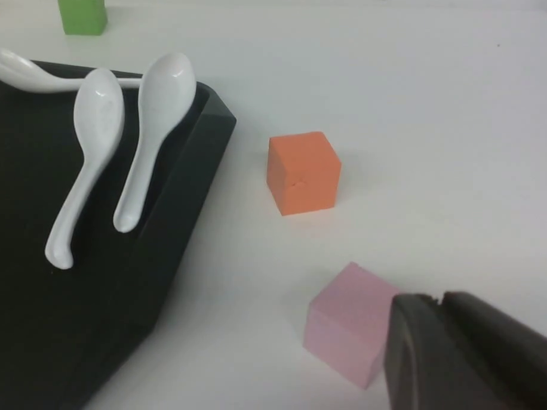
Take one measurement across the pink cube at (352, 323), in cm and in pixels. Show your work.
Actual size ≈ 4.6 cm
Edge pixels: (328, 364), (380, 278)
Size in the image = √((380 - 328)² + (364 - 278)²) = 100 px
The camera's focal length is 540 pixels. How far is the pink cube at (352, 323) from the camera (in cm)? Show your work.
Depth = focal length · actual size / size in the image = 540 · 4.6 / 100 = 24.8 cm
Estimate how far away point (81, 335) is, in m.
0.269
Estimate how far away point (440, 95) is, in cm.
42.4
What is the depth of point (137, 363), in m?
0.260
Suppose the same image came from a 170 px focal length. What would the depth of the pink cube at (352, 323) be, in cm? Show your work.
Depth = focal length · actual size / size in the image = 170 · 4.6 / 100 = 7.8 cm
